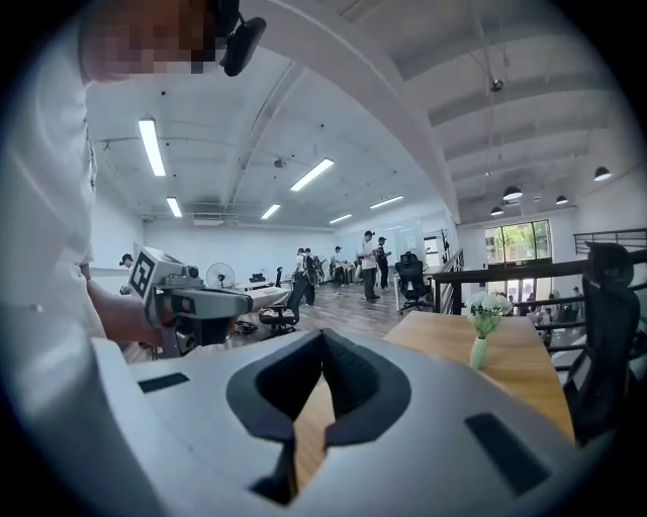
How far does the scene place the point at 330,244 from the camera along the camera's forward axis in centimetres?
596.0

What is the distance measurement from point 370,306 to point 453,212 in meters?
3.736

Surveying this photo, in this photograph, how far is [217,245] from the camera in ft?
13.872

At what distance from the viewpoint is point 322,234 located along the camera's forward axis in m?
5.911

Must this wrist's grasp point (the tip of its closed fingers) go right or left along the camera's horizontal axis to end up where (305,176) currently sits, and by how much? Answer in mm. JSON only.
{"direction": "left", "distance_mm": 321}

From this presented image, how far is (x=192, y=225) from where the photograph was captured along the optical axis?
386.7 centimetres

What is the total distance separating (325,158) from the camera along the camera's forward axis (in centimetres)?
220.3

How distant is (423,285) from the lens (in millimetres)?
2297

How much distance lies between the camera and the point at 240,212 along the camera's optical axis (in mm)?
4520

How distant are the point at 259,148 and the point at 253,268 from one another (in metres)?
3.455

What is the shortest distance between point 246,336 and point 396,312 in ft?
9.159

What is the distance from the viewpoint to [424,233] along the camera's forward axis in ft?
15.085

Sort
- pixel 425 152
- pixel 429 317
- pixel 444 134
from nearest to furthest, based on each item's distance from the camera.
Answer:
pixel 429 317 → pixel 425 152 → pixel 444 134

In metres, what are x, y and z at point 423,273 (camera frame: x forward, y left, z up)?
(2.331, -1.700, -0.312)

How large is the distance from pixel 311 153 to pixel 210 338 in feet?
12.086

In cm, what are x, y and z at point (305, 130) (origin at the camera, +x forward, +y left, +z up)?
(232.8, 32.6, 227.7)

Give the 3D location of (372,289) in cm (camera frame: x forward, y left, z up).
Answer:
(365.1, -121.8, -85.7)

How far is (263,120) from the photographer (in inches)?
69.15

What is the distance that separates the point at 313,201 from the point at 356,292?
3.471 meters

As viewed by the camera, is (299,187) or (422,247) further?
(422,247)

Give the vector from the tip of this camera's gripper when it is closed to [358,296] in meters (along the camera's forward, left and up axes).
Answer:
(4.116, -1.001, -1.135)

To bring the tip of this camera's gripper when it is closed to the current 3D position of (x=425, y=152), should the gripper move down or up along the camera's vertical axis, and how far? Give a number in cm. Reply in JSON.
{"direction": "up", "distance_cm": 109.3}

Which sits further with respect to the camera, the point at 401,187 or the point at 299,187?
the point at 401,187

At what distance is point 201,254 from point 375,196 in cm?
620.4

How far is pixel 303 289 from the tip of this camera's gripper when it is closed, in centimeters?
225.4

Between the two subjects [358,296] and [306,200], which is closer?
[358,296]

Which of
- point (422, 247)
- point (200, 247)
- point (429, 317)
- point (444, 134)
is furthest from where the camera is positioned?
point (422, 247)
